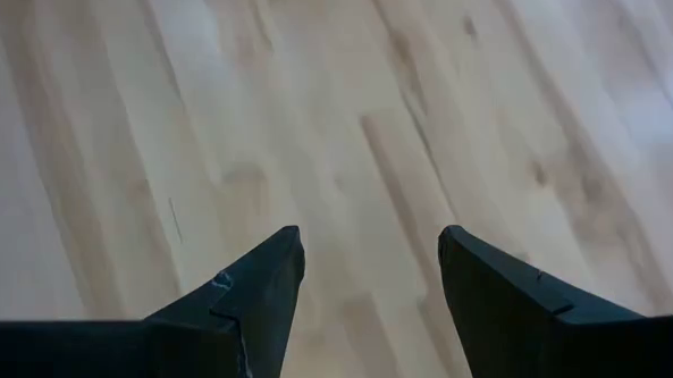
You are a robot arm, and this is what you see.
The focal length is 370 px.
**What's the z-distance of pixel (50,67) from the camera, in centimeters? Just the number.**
30.8

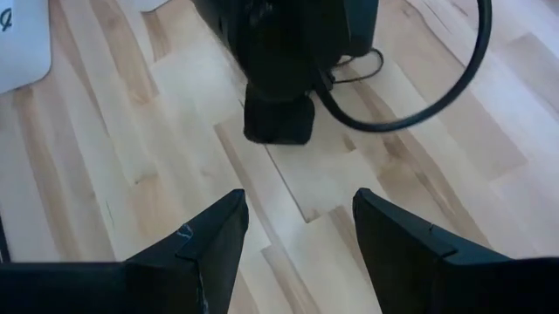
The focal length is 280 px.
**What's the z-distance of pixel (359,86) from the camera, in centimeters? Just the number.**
32.2

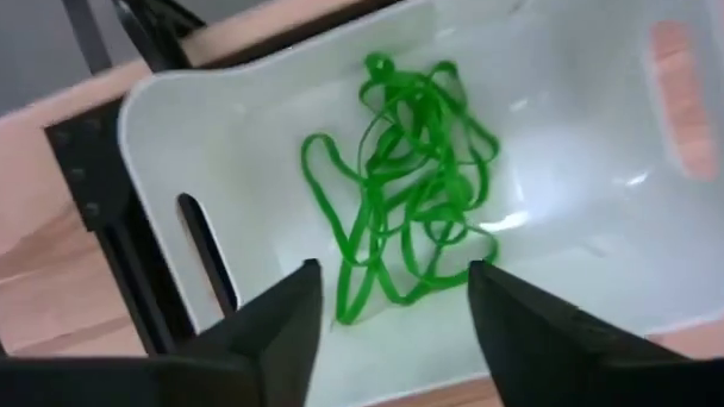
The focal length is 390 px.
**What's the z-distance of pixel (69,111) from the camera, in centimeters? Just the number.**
22.7

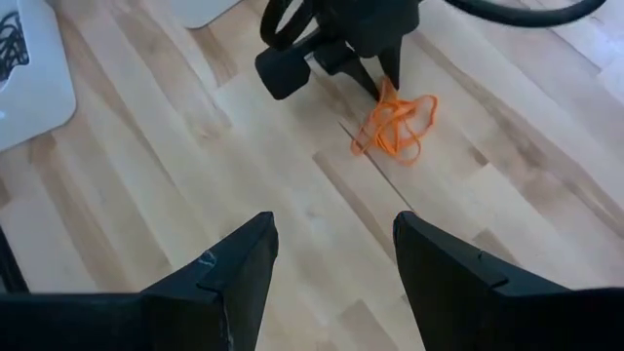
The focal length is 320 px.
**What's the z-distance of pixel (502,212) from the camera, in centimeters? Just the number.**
29.0

